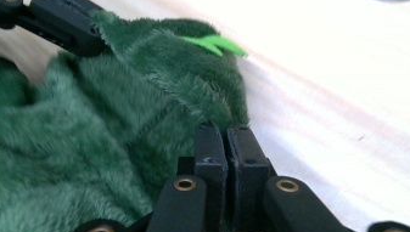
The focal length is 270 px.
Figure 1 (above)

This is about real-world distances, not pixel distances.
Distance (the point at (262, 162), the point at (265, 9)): 14 centimetres.
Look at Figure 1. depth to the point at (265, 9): 19 centimetres.
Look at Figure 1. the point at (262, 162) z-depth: 8 centimetres.
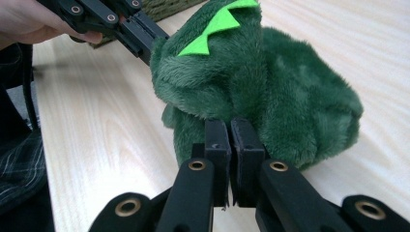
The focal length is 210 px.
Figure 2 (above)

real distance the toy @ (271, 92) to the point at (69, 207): 18 centimetres.
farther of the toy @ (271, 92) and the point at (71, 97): The point at (71, 97).
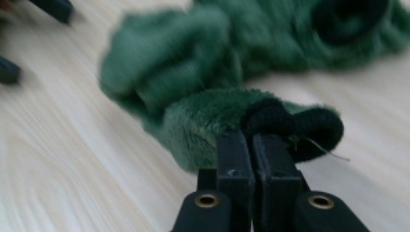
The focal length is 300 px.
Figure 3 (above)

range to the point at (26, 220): 17 centimetres.
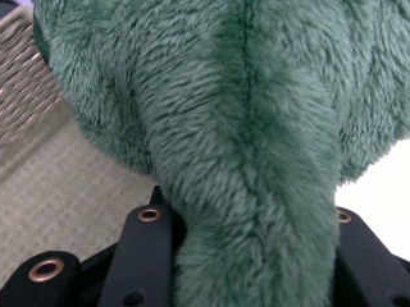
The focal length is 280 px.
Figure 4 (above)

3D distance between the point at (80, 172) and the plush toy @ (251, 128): 29 centimetres.
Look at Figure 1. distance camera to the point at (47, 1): 12 centimetres.
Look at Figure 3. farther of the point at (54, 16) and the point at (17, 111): The point at (54, 16).
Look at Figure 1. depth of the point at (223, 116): 10 centimetres.
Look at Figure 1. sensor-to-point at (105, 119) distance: 13 centimetres.
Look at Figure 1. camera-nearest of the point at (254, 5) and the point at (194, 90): The point at (194, 90).
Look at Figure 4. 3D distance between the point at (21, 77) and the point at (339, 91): 31 centimetres.
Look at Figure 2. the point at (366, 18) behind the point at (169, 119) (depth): 14 centimetres.
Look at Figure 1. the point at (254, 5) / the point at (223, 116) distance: 12 centimetres.
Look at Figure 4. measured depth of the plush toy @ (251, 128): 7 centimetres.
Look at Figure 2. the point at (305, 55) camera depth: 14 centimetres.
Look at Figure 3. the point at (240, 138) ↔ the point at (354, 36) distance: 13 centimetres.
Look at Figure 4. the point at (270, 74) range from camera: 7 centimetres.
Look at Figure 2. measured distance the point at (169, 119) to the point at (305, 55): 10 centimetres.
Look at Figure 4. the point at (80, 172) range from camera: 31 centimetres.
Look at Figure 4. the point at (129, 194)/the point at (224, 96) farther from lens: The point at (129, 194).
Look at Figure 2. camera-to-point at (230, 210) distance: 15 centimetres.
